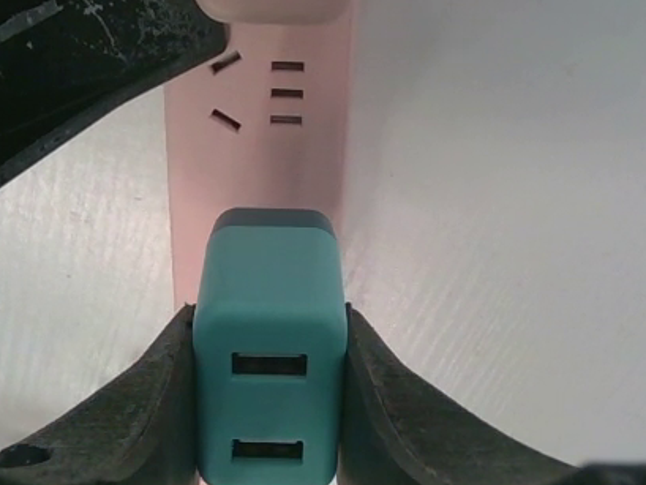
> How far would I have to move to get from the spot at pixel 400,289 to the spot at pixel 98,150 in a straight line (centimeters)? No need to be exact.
10
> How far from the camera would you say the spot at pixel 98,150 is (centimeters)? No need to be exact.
19
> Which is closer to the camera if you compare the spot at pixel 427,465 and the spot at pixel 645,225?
spot at pixel 427,465
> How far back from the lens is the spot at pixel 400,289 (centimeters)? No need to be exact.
22
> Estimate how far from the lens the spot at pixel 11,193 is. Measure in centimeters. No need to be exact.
20
